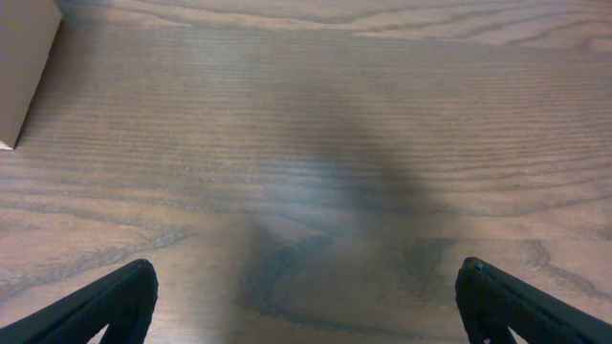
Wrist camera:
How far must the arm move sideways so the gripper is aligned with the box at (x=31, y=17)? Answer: left: 197 mm
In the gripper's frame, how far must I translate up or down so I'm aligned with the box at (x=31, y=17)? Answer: up: 79 mm
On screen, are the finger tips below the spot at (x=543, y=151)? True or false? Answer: true
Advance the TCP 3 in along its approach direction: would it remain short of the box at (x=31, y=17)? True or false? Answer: true
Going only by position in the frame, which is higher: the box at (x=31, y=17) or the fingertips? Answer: the box at (x=31, y=17)
